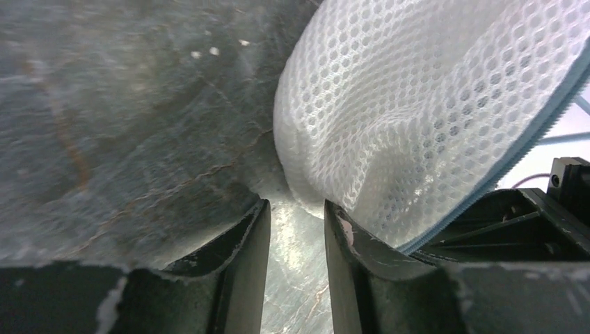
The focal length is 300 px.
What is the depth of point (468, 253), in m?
0.14
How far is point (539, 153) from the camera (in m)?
0.56
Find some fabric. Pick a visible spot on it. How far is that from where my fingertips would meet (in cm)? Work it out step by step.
Where the fingertips would meet: at (295, 205), depth ~ 14.9 cm
Fabric: at (426, 83), depth ~ 10.6 cm
Ahead = object depth - fingertip depth = 10.6 - 14.9 = -4.3 cm
Right of the fingertips ~ 4.7 cm
Down from the fingertips ~ -4.8 cm
Distance = sqrt(ahead**2 + right**2 + down**2) = sqrt((-4.3)**2 + 4.7**2 + (-4.8)**2) = 8.0 cm
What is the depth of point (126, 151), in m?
0.10
